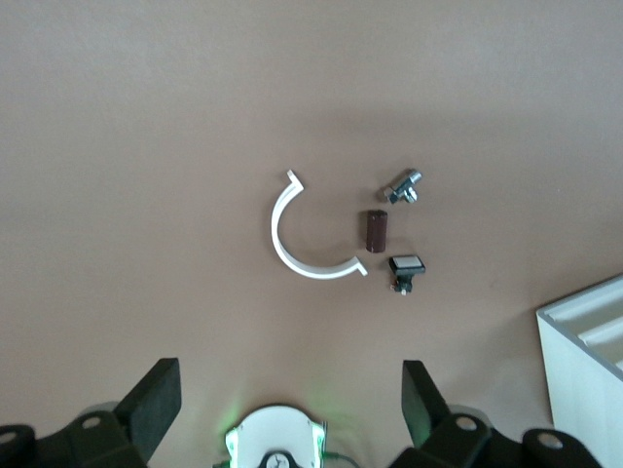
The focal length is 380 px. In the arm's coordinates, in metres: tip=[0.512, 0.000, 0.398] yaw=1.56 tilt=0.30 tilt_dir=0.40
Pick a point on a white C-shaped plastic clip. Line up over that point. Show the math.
White C-shaped plastic clip: at (341, 270)
Going straight down, the gripper lands at: (271, 182)
Error right in the picture: about 0.100 m
Error up in the picture: about -0.143 m
Picture right, in the arm's axes = (cos(yaw), sin(yaw)) = (cos(1.56), sin(1.56)) = (0.011, 1.000)
Picture up, in the arm's axes = (-sin(yaw), cos(yaw)) = (-1.000, 0.011)
Move = error right * picture right + error up * picture up = 0.100 * (0.011, 1.000) + (-0.143) * (-1.000, 0.011) = (0.144, 0.098) m
Goal = tip + move = (0.512, 0.000) + (0.144, 0.098) = (0.656, 0.098) m
Length of the move = sqrt(0.144^2 + 0.098^2) = 0.174 m
Already lined up (within 0.02 m)? 0.174 >= 0.02, so no
